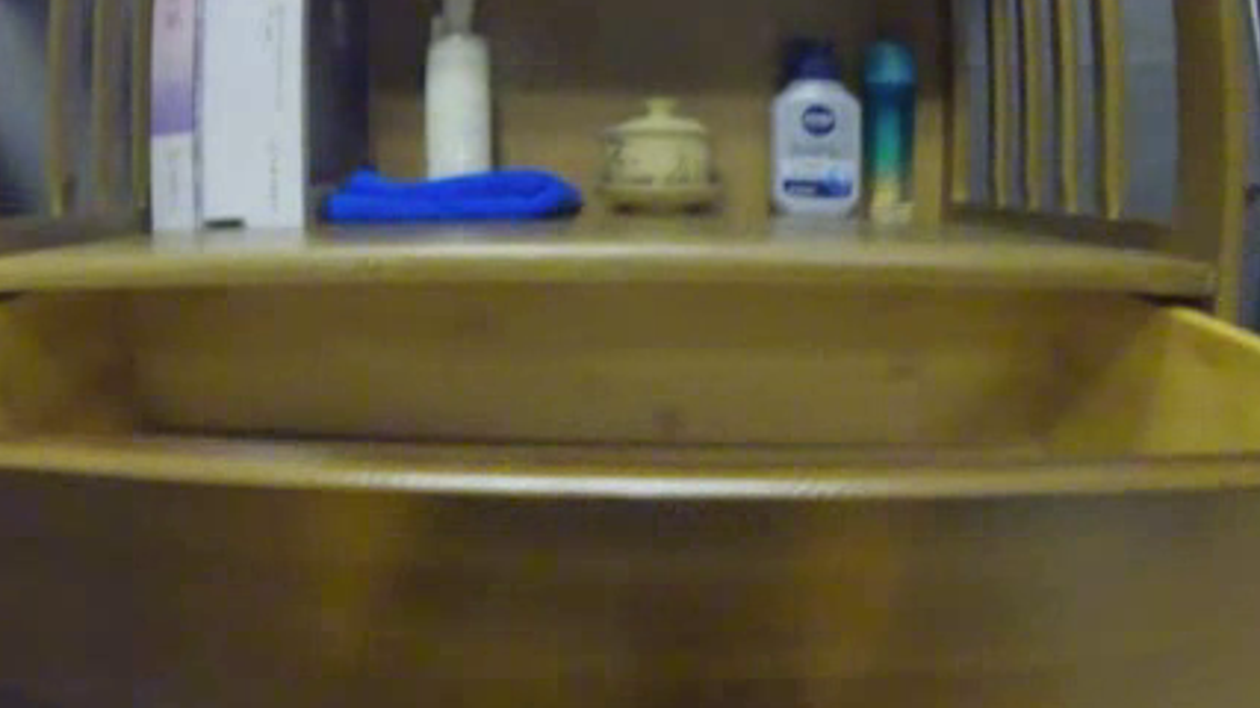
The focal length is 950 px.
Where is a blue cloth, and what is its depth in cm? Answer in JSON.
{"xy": [473, 199], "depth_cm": 54.0}
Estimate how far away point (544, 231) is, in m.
0.436
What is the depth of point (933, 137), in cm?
64.9
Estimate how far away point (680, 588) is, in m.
0.136
